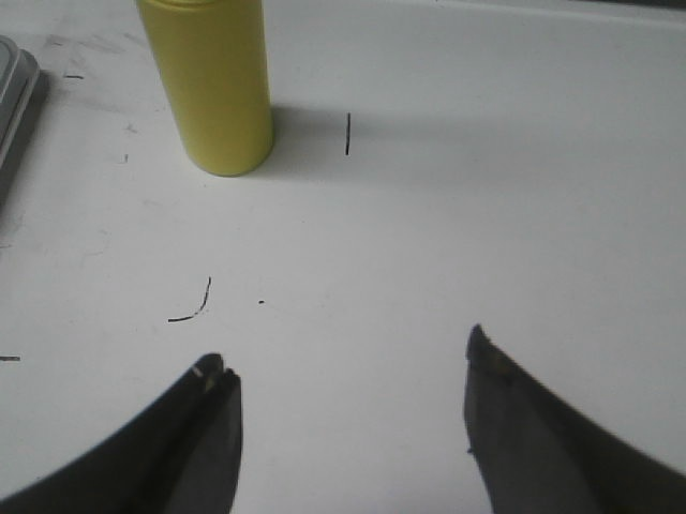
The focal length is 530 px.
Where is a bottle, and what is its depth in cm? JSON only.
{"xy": [206, 42], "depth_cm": 26.4}
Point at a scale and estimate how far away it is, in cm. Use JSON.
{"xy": [19, 70], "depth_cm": 35.6}
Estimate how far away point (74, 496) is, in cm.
6.5
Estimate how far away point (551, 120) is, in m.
0.41
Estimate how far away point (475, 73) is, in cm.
43.0
